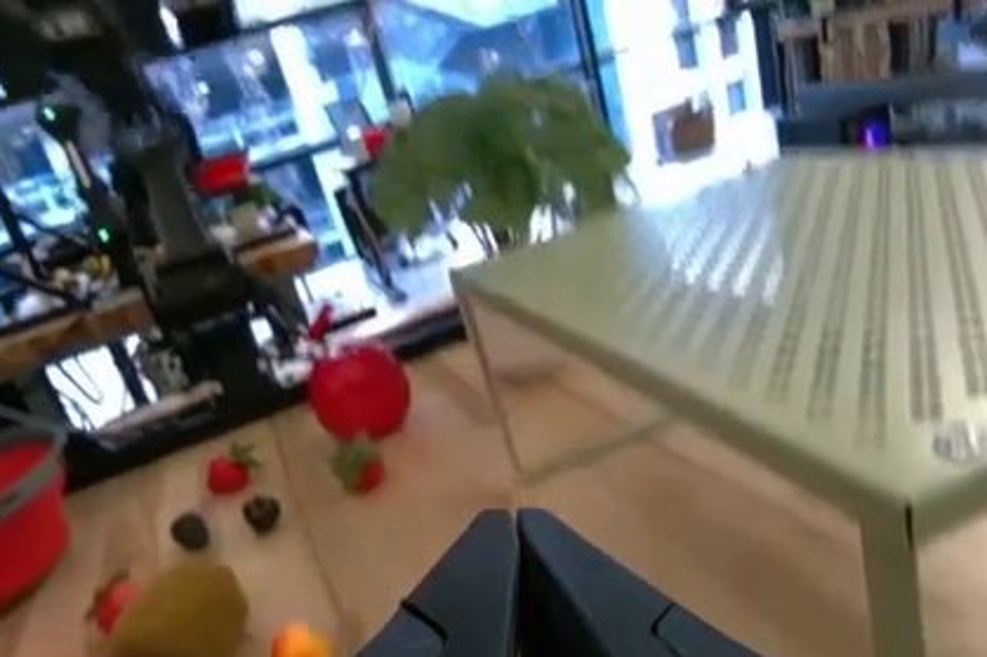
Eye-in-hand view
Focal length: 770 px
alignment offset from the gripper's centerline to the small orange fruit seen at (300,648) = Left: 8.1cm; down: 16.4cm
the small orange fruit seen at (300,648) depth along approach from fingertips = 19.3cm
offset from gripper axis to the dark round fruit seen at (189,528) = Left: 18.8cm; down: 19.4cm
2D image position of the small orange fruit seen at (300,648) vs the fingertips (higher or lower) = Lower
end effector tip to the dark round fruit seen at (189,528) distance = 44.8cm
